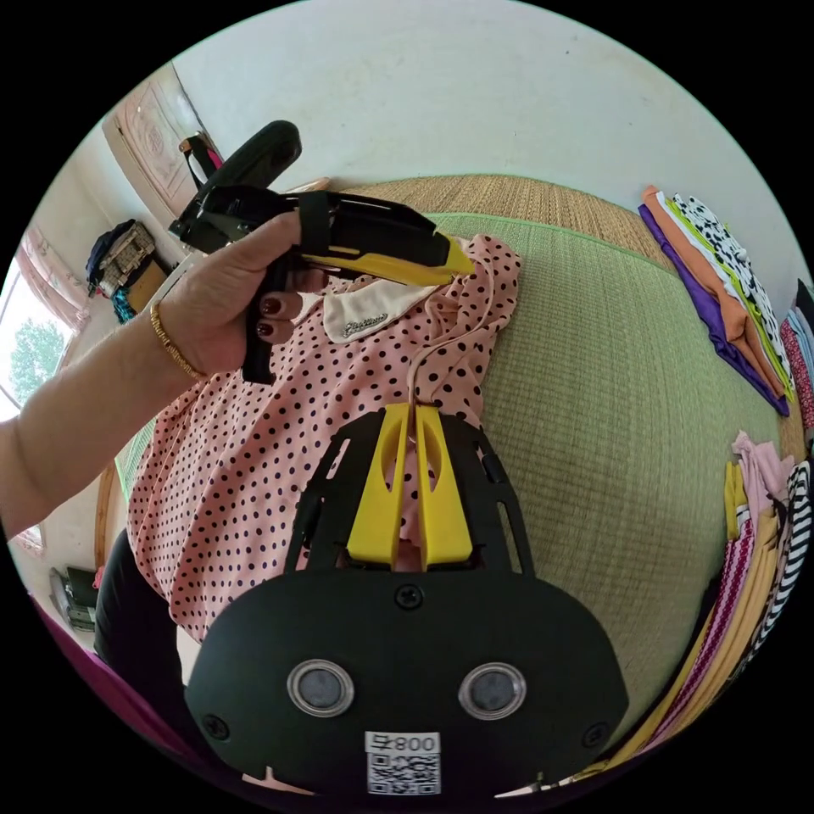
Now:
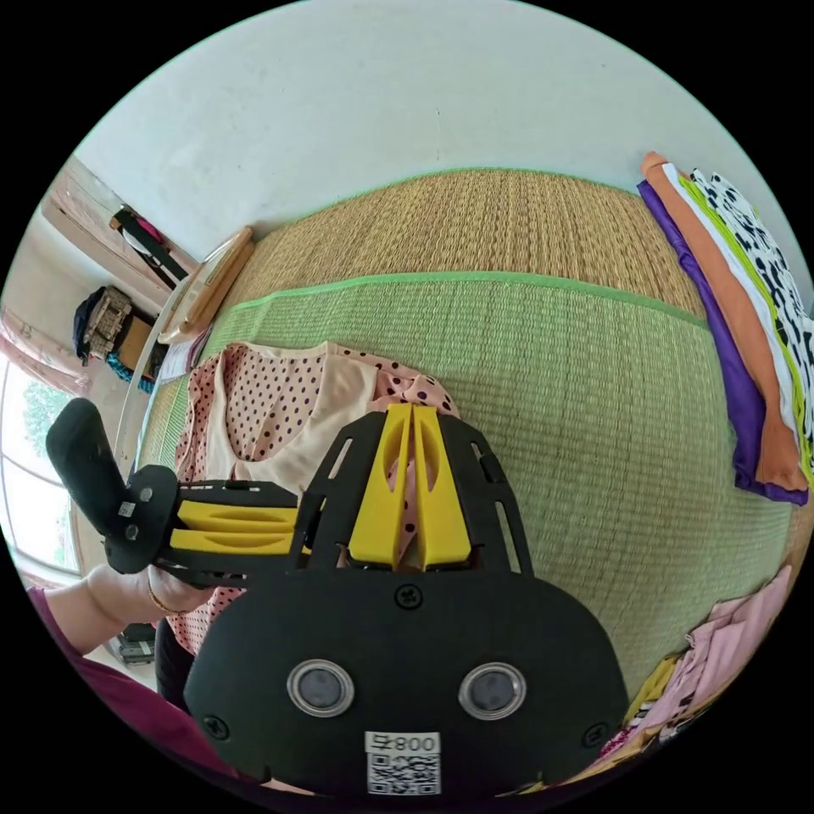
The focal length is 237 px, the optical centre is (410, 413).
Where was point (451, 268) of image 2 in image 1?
[524, 220]
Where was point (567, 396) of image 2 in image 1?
[603, 279]
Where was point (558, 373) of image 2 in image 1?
[596, 270]
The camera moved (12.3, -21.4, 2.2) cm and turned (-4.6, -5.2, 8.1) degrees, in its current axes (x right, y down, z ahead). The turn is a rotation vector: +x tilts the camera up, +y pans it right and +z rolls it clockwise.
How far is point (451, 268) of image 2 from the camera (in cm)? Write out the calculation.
In image 1: (524, 220)
Lens distortion: too large to triangulate
Estimated depth ≈ 22.8 cm
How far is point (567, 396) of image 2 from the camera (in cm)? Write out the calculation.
In image 1: (603, 279)
Lens distortion: too large to triangulate
Estimated depth ≈ 15.9 cm
